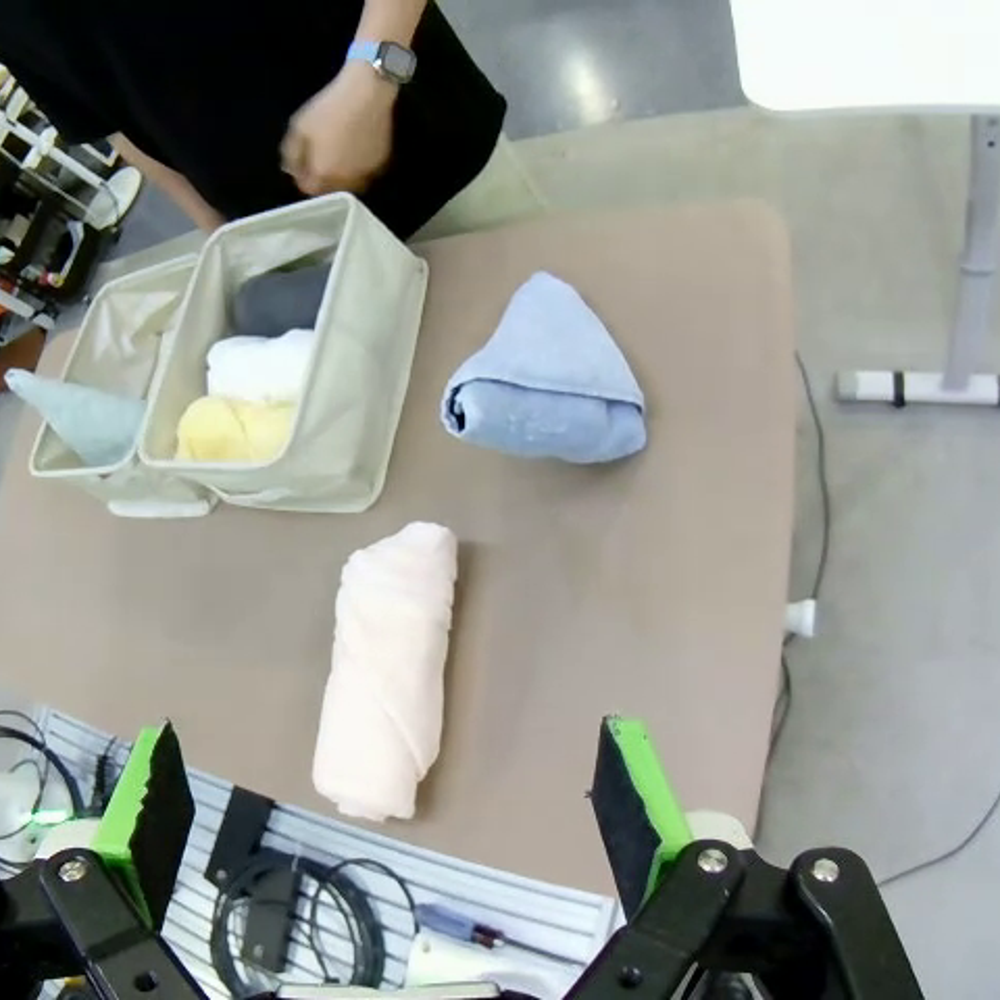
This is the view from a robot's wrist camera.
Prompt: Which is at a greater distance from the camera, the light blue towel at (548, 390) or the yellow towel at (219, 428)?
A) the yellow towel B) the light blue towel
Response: A

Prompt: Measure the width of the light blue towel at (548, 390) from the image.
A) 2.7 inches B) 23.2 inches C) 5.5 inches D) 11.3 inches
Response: C

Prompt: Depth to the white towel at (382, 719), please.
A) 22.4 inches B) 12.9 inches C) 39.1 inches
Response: A

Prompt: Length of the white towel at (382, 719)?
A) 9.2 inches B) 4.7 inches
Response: A

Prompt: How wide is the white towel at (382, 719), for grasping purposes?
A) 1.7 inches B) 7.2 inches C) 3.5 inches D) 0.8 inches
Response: C

